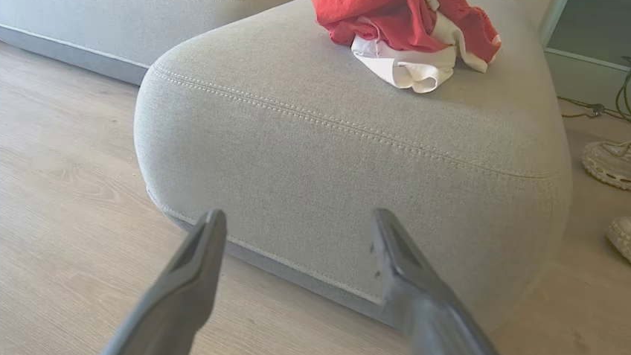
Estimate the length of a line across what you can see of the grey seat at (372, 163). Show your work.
Actual size ≈ 56.3 cm
Edge pixels: (144, 177), (568, 152)
Size in pixels = √((568 - 144)² + (177 - 152)²) = 425 px
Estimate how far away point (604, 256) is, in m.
0.769
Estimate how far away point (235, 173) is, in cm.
46.9
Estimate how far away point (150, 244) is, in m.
0.672
